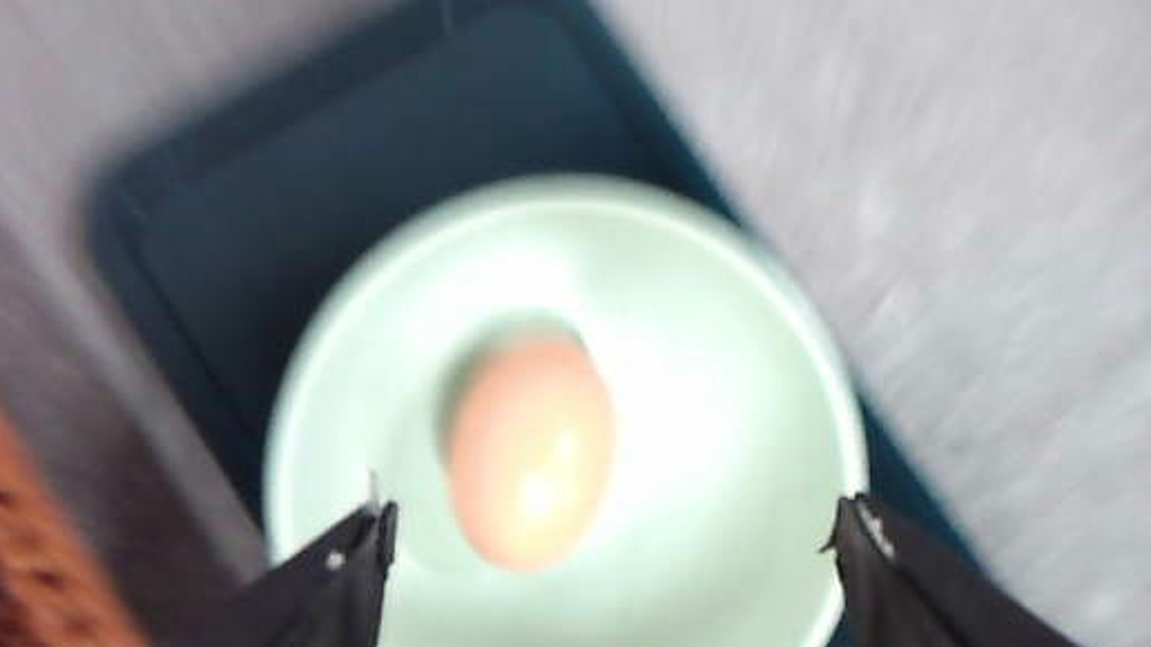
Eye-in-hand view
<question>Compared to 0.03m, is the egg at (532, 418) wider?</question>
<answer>yep</answer>
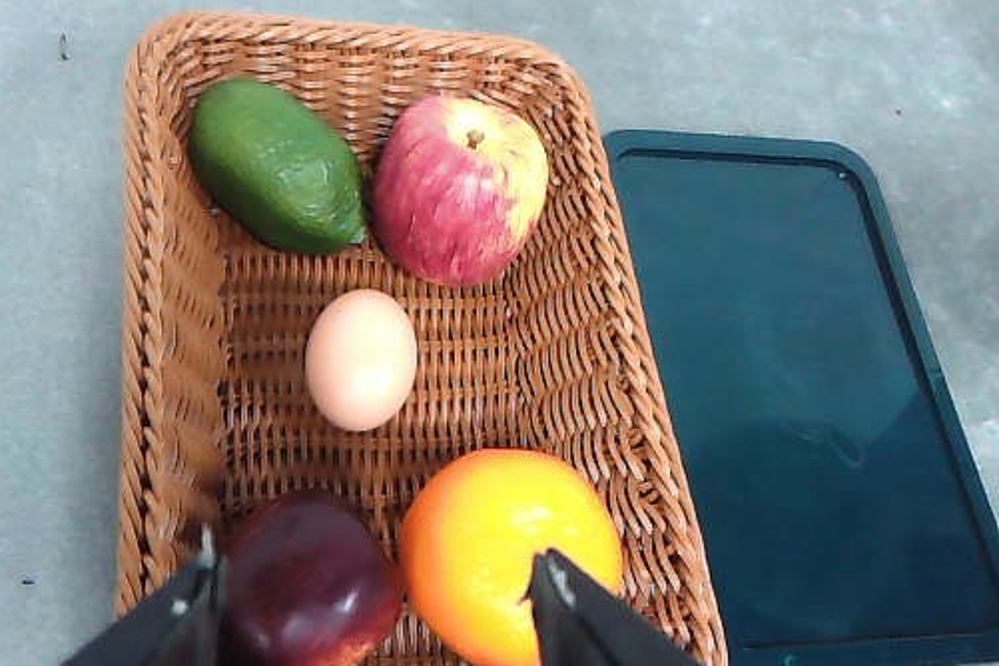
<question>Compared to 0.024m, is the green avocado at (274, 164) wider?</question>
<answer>yep</answer>
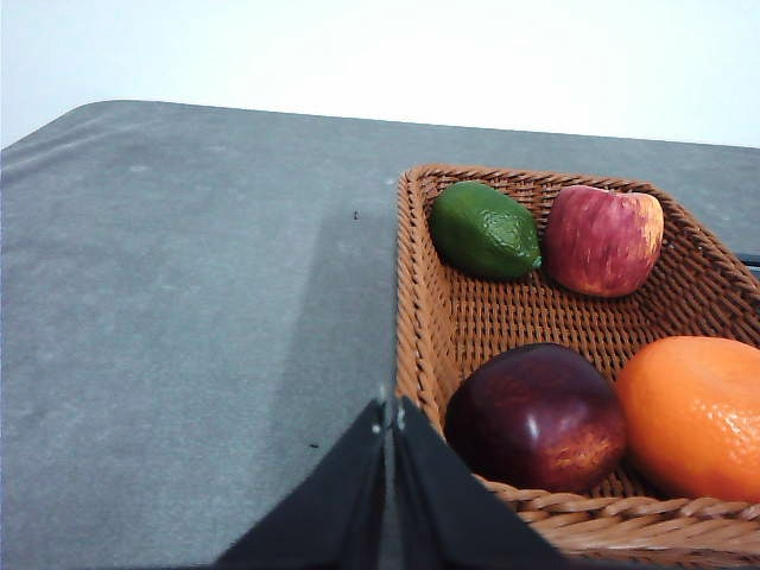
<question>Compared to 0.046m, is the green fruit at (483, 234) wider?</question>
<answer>yep</answer>
